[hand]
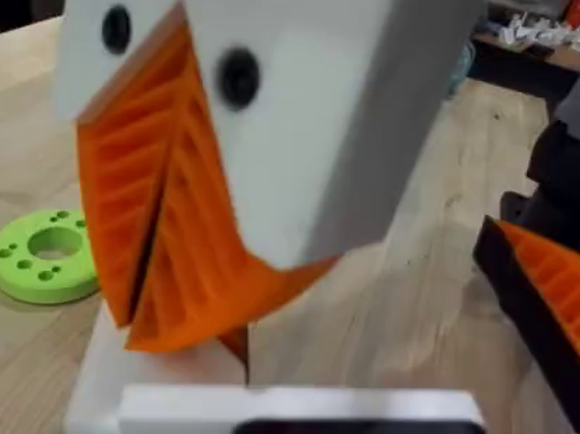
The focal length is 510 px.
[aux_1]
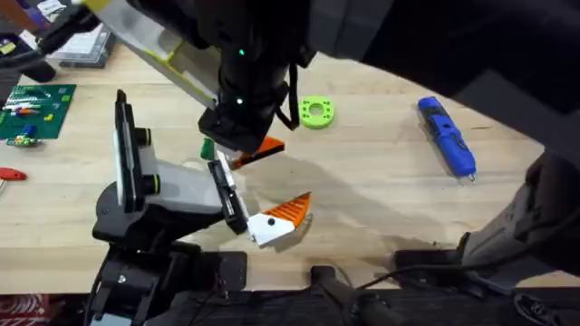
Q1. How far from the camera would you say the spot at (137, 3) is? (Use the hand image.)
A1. ~4.6 inches

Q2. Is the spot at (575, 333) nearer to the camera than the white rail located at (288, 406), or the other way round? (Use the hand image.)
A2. the white rail located at (288, 406)

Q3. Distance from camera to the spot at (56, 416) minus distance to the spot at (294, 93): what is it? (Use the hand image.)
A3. ~7.7 inches

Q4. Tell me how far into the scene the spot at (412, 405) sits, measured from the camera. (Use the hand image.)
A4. ~3.9 inches

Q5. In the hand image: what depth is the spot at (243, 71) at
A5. ~3.6 inches

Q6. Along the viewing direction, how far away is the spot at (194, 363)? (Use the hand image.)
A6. ~4.7 inches

